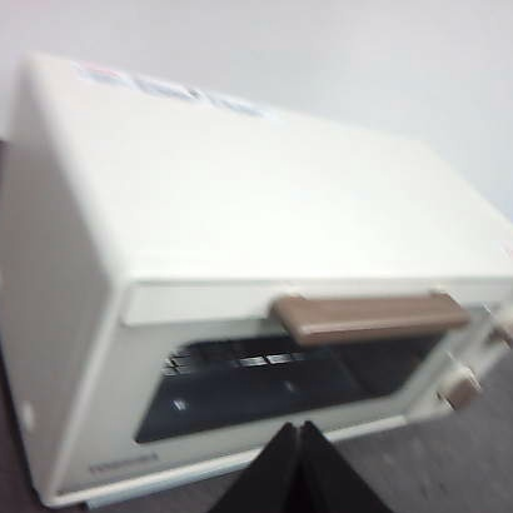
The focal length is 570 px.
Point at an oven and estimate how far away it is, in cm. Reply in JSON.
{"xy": [240, 250], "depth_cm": 27.1}
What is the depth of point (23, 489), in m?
0.35
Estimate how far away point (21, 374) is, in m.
0.35
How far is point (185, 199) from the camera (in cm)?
28.5
